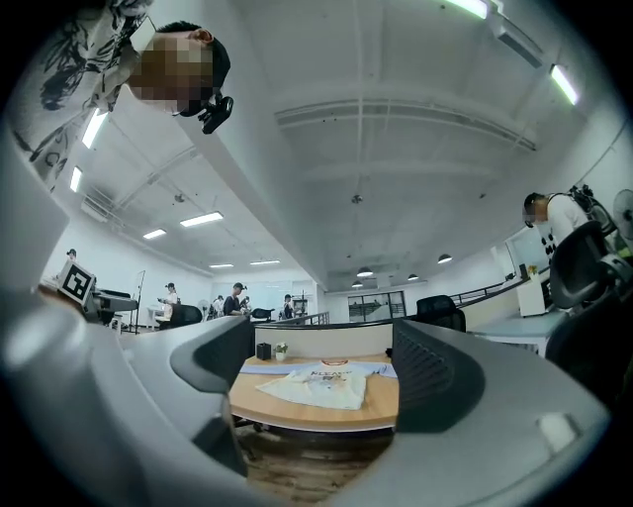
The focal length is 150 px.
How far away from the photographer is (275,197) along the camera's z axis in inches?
67.84

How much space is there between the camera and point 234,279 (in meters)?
6.078

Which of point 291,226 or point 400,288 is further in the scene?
point 400,288

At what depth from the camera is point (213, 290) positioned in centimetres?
584.2

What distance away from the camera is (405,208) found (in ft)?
12.066

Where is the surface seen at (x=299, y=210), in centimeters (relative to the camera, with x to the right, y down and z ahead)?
(-32.8, -69.5, 273.4)

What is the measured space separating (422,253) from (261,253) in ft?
23.493

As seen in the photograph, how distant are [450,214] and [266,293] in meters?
7.261

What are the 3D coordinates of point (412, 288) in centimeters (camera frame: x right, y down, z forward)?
(473.1, 201.7, 650.2)

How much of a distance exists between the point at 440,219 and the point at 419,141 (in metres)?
3.158

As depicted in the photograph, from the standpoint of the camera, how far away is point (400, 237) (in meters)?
5.065

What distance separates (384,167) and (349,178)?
0.730 m

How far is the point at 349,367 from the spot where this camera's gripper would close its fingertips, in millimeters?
1023

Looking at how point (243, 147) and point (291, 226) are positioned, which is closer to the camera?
point (243, 147)

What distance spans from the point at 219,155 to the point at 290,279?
550.2 centimetres

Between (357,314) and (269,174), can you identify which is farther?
(357,314)

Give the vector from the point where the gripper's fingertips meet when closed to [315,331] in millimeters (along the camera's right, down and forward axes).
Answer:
(-8, 652, 1060)

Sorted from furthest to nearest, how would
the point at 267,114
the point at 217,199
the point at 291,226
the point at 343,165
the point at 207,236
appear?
the point at 207,236 > the point at 217,199 > the point at 343,165 > the point at 291,226 > the point at 267,114

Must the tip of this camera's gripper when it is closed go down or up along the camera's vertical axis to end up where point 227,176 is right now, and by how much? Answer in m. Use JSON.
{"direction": "up", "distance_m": 0.638}

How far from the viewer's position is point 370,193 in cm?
325.0

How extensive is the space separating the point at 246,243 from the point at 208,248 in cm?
179.9

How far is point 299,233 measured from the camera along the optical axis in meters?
2.688

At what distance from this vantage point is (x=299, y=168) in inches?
103.03

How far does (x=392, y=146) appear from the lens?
217.1cm

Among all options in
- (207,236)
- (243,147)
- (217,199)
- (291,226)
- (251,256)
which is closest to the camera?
(243,147)

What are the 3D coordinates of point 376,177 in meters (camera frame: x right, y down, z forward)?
(1.243, -1.459, 2.842)

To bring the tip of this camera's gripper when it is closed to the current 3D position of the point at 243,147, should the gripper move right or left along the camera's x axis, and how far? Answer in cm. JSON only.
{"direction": "left", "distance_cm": 60.8}
